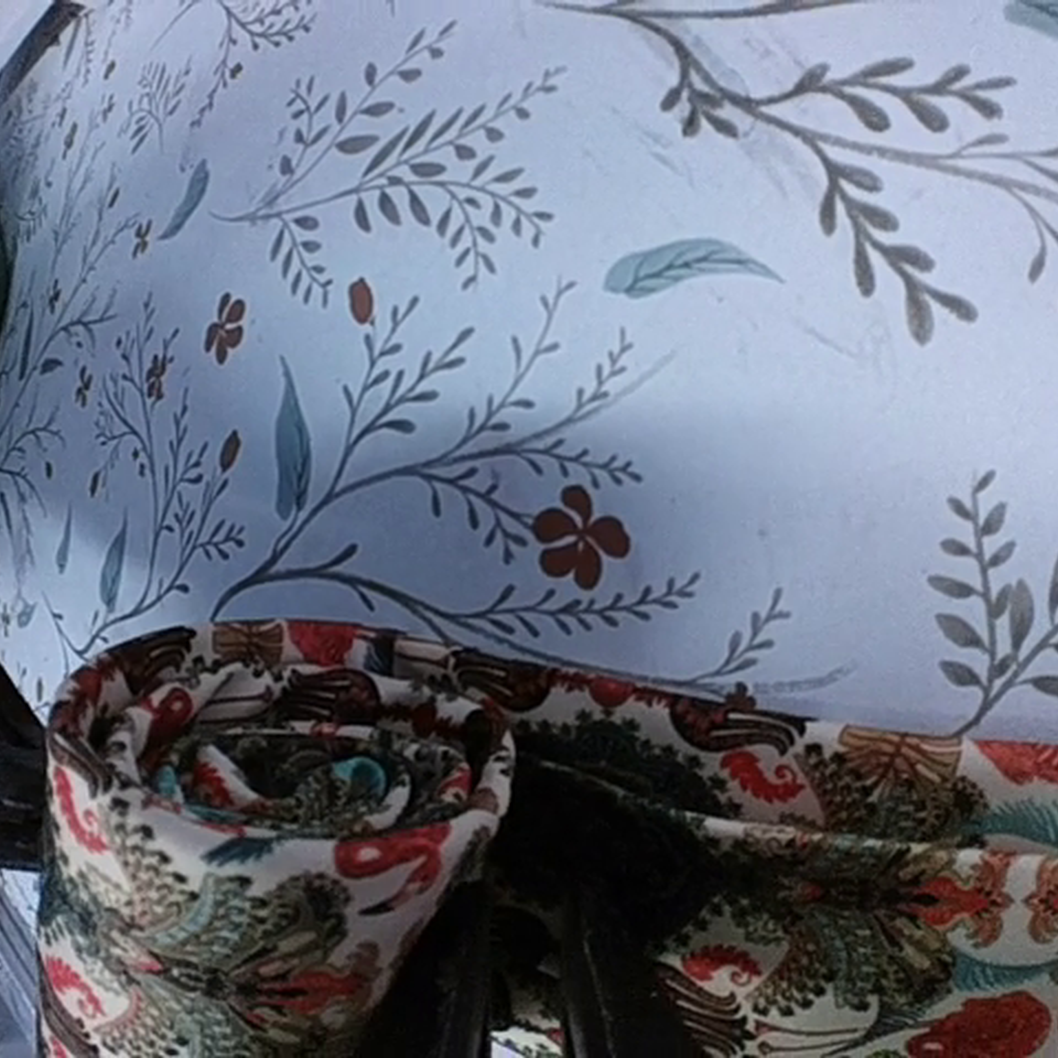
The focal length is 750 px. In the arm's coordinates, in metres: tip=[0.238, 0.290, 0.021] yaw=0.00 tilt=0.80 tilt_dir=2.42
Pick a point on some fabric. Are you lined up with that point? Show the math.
Fabric: pixel (278, 792)
Spot straight below the gripper: (525, 908)
Offset right in the picture ≈ -0.020 m
Offset up in the picture ≈ 0.019 m
Picture right, in the arm's axes = (cos(yaw), sin(yaw)) = (cos(0.00), sin(0.00)) = (1.000, 0.000)
Picture up, in the arm's axes = (-sin(yaw), cos(yaw)) = (0.000, 1.000)
Move = offset right · picture right + offset up · picture up = -0.020 · (1.000, 0.000) + 0.019 · (0.000, 1.000) = (-0.020, 0.019) m
Goal = tip + move = (0.238, 0.290) + (-0.020, 0.019) = (0.218, 0.309) m
Length of the move = √((-0.020)² + 0.019²) = 0.028 m
Lined up (within 0.02 m)? 0.028 ≥ 0.02, so no
